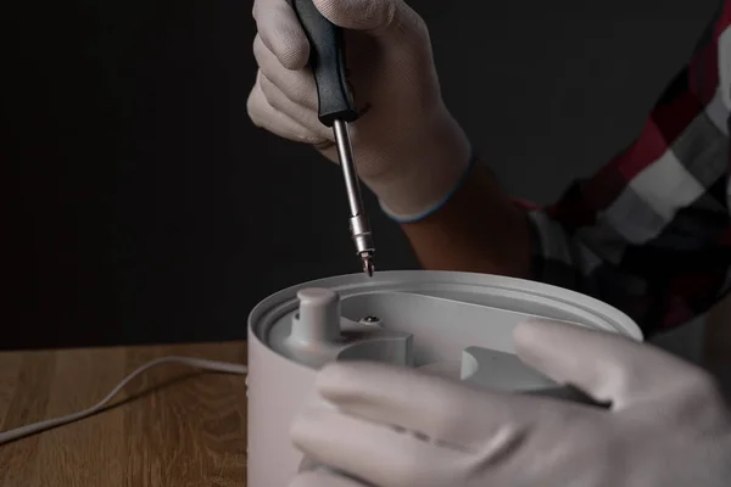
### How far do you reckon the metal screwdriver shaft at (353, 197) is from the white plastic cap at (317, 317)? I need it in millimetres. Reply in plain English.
Taking depth into account, the metal screwdriver shaft at (353, 197) and the white plastic cap at (317, 317) are 118mm apart.

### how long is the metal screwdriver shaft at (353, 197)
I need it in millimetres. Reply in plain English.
A ruler laid along the metal screwdriver shaft at (353, 197) would read about 92mm.

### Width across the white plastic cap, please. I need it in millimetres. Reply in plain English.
The physical width of the white plastic cap comes out to 22mm.

